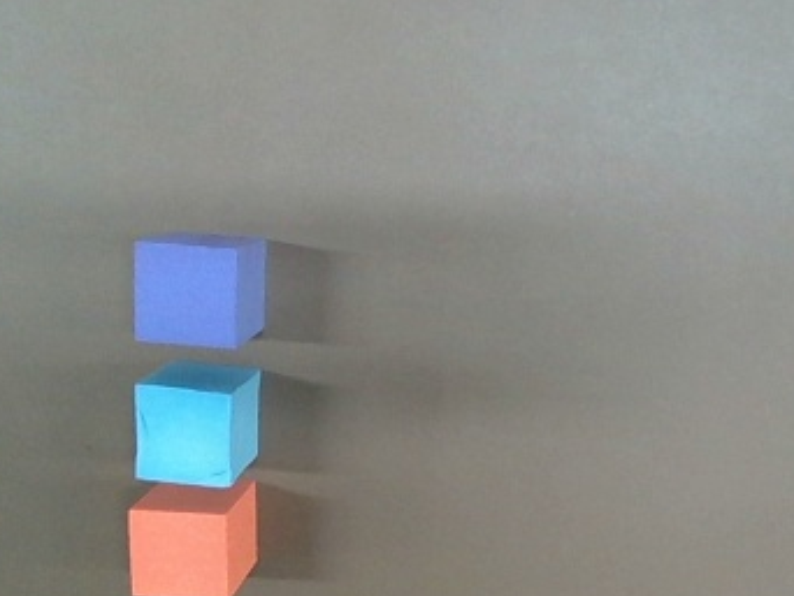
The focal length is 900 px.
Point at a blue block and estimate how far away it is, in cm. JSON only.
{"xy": [193, 406], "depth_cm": 54.0}
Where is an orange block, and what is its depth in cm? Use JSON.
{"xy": [193, 536], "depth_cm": 55.8}
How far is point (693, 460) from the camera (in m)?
0.601
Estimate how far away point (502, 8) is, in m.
0.542
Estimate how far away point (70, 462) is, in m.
0.616
